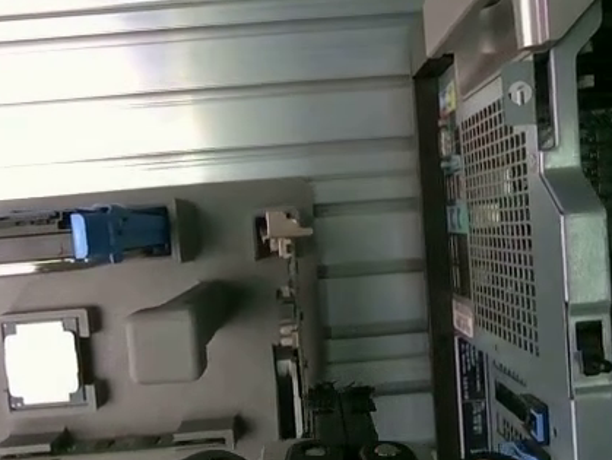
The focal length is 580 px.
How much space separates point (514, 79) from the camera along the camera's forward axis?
21.9 centimetres

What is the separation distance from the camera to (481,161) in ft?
0.941

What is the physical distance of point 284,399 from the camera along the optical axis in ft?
0.960

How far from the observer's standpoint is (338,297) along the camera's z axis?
37.3 centimetres

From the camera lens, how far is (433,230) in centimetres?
35.7

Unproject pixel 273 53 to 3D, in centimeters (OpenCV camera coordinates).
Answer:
(-2.0, -11.3, 36.9)

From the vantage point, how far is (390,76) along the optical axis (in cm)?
36.9

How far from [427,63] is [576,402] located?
0.202 metres

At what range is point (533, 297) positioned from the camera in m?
0.234

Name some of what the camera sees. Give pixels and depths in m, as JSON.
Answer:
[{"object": "gpu", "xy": [288, 373], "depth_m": 0.295}]

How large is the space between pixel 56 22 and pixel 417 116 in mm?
238

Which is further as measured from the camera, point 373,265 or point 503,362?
point 373,265

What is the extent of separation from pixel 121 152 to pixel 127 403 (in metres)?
0.161

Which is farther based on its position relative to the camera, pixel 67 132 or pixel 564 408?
pixel 67 132

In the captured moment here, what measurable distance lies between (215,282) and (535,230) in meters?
0.206

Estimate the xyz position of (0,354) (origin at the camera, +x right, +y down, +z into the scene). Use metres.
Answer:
(-0.193, 0.079, 0.360)

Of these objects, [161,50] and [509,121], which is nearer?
[509,121]

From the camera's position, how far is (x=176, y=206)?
0.328 metres
